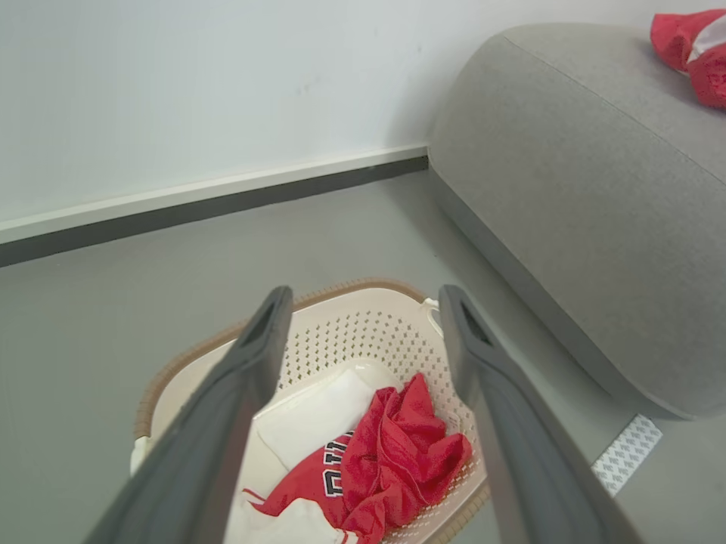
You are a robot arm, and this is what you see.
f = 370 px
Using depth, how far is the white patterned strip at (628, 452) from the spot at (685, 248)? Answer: 29.2 cm
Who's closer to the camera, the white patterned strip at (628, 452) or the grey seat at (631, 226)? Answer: the grey seat
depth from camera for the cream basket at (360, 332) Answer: 43.9 cm
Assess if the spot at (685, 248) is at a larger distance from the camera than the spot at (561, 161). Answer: no
